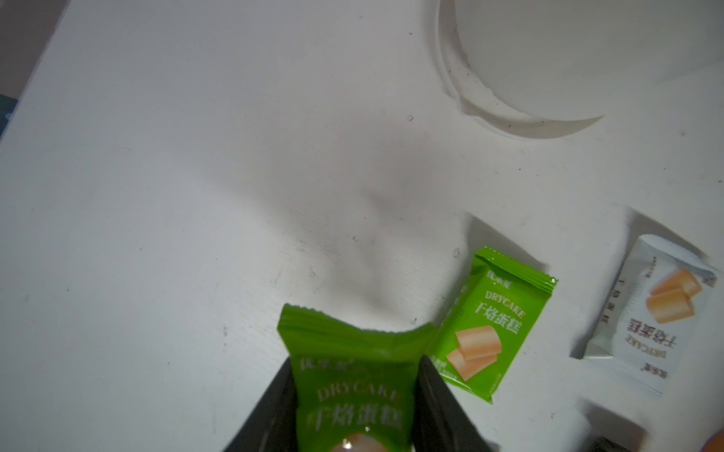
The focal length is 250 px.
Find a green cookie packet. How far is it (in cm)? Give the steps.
Position in the image: (494, 313)
Edge pixels: (458, 385), (519, 262)
Apparent size = sqrt((519 - 458)^2 + (385 - 262)^2) = 137 px
Physical size ≈ 7.6 cm
Distance from the camera = focal length * physical size / apparent size = 250 * 7.6 / 137 = 13.9 cm
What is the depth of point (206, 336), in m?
0.160
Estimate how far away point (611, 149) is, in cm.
15.4
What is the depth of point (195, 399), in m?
0.162
